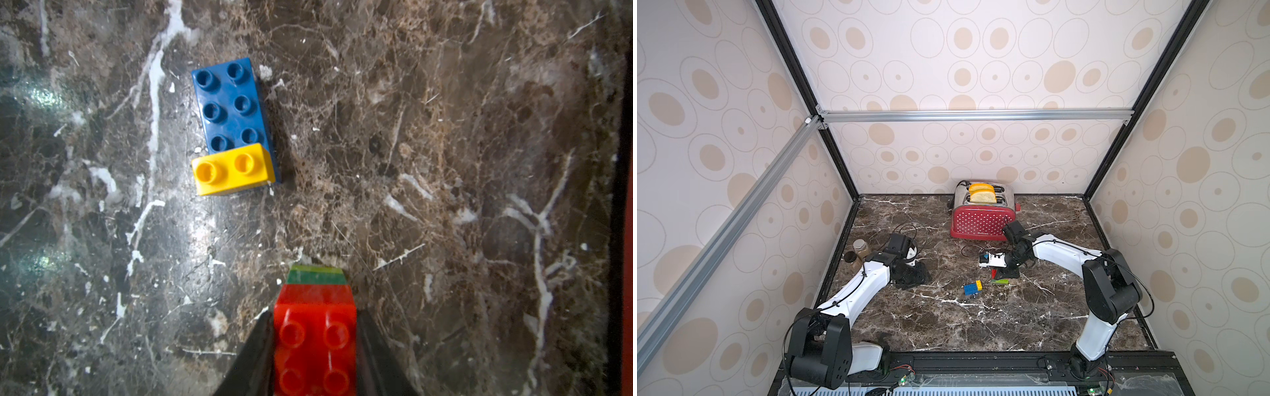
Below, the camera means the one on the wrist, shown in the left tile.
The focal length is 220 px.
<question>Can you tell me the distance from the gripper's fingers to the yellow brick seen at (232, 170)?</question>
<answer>Roughly 7 centimeters.</answer>
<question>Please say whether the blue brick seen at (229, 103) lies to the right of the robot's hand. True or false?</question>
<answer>False.</answer>
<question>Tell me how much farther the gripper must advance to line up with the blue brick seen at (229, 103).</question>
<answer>Roughly 6 centimeters.</answer>
